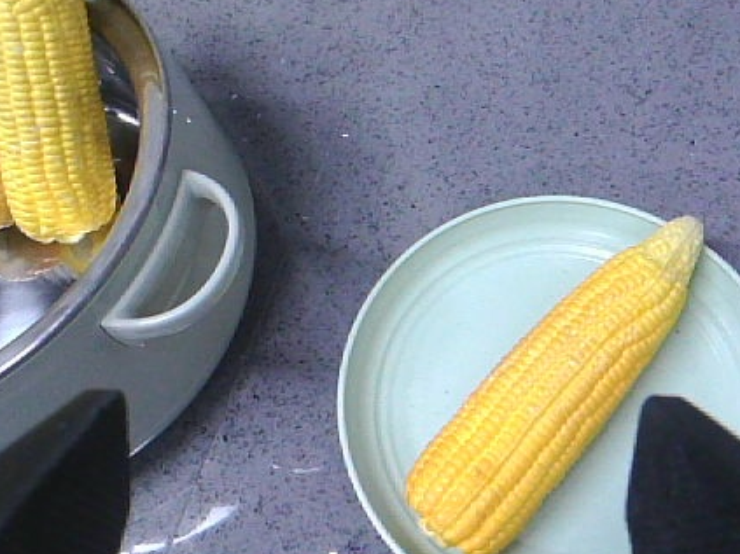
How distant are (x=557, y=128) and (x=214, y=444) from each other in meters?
0.245

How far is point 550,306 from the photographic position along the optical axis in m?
0.416

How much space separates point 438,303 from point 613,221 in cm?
9.3

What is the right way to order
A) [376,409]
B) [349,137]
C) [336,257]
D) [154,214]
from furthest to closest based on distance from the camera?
[349,137]
[336,257]
[376,409]
[154,214]

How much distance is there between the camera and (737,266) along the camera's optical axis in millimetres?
420

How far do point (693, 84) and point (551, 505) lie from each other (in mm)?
244

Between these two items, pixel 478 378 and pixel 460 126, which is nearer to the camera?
pixel 478 378

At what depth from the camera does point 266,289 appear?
1.512ft

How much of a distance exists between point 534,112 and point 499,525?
23.4 centimetres

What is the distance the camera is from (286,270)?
0.463 metres

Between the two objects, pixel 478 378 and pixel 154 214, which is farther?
pixel 478 378

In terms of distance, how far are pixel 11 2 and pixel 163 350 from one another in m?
0.156

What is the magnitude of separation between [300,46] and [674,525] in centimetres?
46.5

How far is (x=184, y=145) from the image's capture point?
1.167ft

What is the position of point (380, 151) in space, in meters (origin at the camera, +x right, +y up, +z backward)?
(0.006, 0.071, -0.487)

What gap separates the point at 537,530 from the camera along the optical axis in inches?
14.77

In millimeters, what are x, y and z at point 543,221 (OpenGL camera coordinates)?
(85, 27, -425)

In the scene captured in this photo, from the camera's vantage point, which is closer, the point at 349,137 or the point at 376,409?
the point at 376,409

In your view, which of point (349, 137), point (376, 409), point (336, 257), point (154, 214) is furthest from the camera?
point (349, 137)

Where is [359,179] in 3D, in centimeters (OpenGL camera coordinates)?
(-0.6, 5.5, -48.1)

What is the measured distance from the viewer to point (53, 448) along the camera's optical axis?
0.098 metres

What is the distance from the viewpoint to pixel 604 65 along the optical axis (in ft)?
1.596

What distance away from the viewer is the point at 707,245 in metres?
0.427
